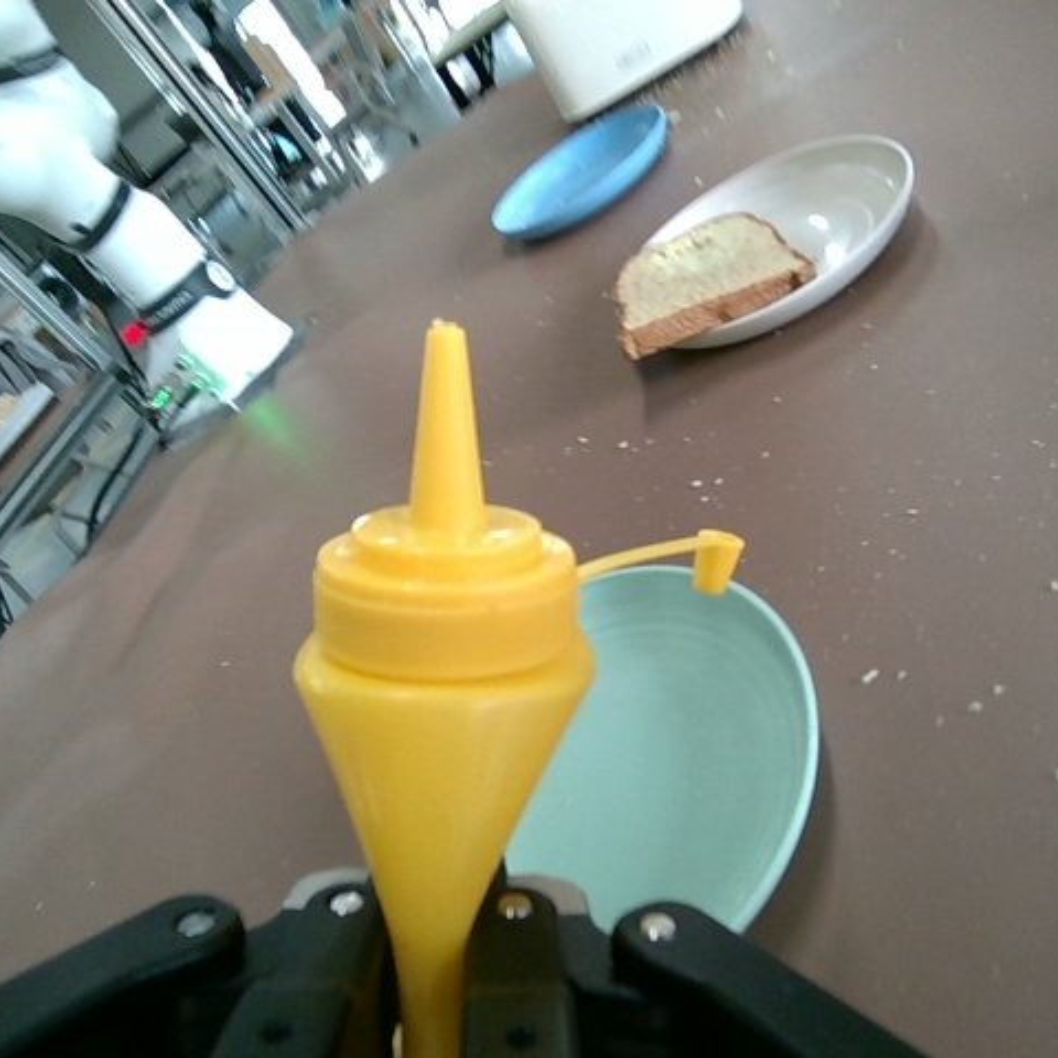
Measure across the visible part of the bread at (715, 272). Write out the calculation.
True size ≈ 10.5 cm
Opposite edges: (620, 312), (785, 243)
Size in the image = sqrt((785 - 620)^2 + (312 - 243)^2) = 179 px
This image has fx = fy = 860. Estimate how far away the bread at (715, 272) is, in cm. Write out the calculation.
Distance from the camera = focal length * true size / size in the image = 860 * 10.5 / 179 = 50.4 cm
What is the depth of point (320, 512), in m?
0.702
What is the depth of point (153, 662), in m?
0.690
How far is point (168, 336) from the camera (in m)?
1.037
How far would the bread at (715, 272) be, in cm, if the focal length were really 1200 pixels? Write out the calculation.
Distance from the camera = focal length * true size / size in the image = 1200 * 10.5 / 179 = 70.4 cm
